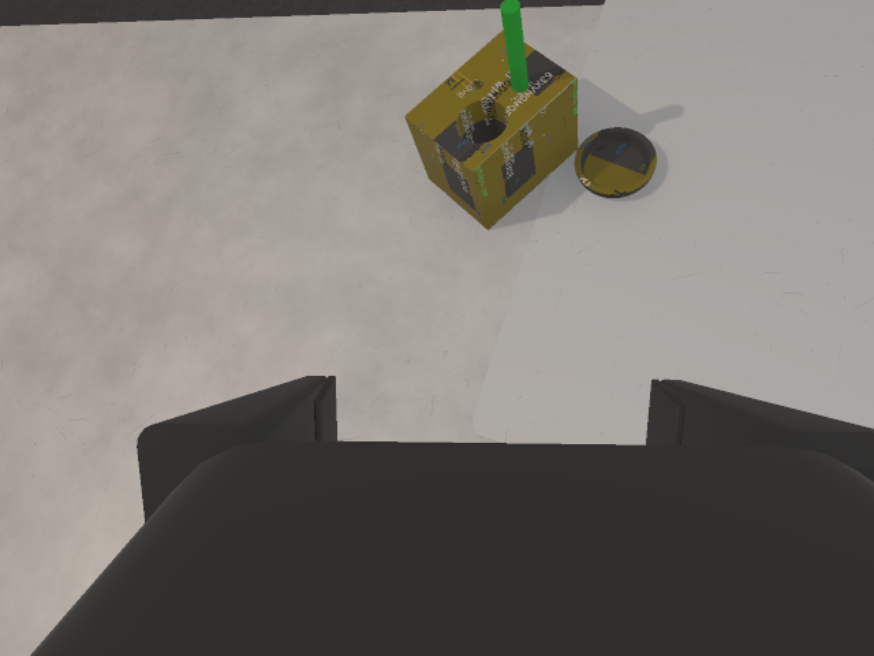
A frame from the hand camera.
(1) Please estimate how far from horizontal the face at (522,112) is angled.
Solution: 0°.
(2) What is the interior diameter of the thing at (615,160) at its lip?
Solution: 5 centimeters.
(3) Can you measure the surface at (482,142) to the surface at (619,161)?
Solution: 10 centimeters.
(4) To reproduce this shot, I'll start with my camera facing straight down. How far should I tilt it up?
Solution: 24°.
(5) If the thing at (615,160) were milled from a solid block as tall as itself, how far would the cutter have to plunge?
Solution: 1 centimeter.
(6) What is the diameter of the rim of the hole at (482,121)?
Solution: 3 centimeters.
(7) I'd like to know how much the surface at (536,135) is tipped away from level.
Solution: 90°.
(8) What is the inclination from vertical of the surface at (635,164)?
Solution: 90°.
